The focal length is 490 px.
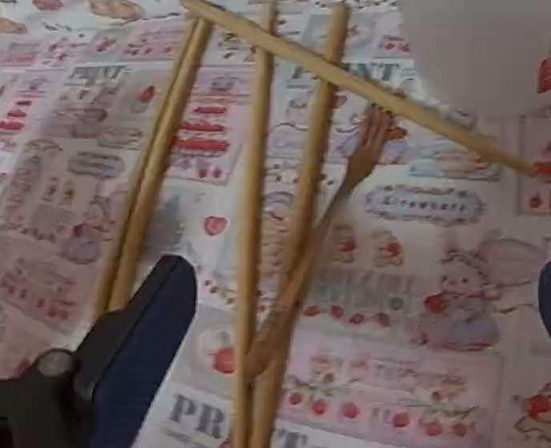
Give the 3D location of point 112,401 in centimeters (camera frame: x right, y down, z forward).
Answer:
(-2.9, 3.2, 8.0)

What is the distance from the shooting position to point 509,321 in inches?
5.81

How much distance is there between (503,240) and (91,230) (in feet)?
0.61

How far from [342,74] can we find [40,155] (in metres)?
0.19

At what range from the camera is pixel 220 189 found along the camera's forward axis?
217mm

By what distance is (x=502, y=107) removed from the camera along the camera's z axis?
177mm

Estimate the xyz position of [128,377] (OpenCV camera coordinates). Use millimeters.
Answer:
(-28, 29, 86)

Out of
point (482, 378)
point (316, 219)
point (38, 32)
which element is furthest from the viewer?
point (38, 32)

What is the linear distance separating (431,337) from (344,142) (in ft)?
0.30

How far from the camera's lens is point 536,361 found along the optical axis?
0.14 m

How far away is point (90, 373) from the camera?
0.08m

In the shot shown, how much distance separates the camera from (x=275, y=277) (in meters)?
0.19

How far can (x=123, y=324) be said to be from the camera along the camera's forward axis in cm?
9.3

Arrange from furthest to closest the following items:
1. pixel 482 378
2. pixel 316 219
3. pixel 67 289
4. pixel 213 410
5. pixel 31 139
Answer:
pixel 31 139 → pixel 67 289 → pixel 316 219 → pixel 213 410 → pixel 482 378

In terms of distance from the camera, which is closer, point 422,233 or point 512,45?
point 512,45

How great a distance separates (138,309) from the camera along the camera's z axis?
9.7 centimetres

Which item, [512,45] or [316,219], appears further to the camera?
[316,219]

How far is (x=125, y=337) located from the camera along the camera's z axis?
0.09 metres

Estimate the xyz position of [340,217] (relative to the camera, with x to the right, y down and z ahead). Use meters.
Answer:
(0.025, -0.002, 0.189)

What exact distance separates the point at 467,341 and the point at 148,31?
268mm

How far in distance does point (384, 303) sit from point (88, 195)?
16.3 centimetres

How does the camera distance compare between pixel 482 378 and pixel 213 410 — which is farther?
pixel 213 410

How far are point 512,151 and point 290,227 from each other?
9.3cm
